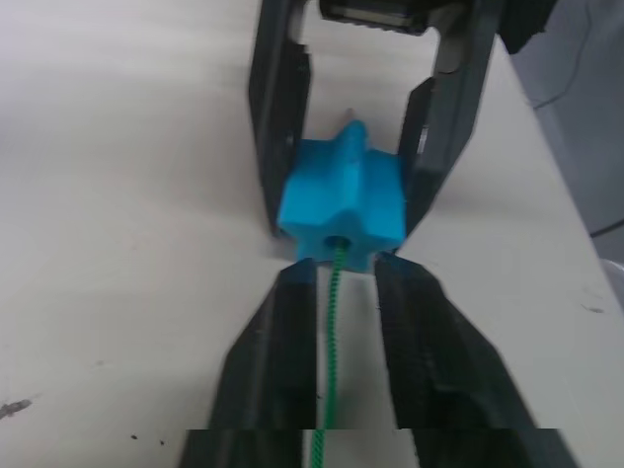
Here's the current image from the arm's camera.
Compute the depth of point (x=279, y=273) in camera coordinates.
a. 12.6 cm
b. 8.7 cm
b
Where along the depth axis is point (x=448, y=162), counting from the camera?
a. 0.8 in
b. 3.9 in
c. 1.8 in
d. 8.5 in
b
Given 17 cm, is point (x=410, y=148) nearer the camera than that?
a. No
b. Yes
b
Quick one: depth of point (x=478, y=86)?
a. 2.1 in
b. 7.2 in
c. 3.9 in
c
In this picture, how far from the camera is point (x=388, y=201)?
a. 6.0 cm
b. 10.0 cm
b
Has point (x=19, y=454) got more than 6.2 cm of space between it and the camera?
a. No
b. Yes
b
